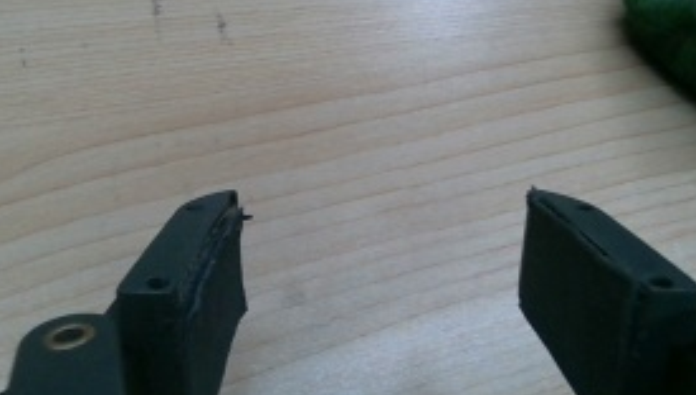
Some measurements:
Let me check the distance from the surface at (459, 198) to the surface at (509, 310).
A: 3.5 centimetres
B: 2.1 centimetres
A: 3.5 centimetres
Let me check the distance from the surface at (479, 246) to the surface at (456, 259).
0.8 centimetres
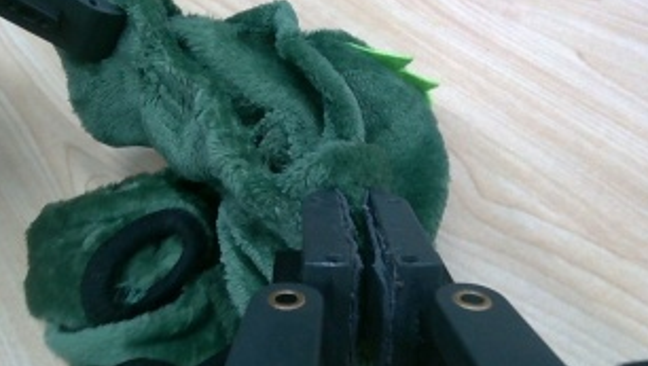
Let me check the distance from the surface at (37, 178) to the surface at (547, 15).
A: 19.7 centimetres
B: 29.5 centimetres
B: 29.5 centimetres
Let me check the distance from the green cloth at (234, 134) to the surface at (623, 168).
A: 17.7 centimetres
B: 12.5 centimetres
A: 17.7 centimetres
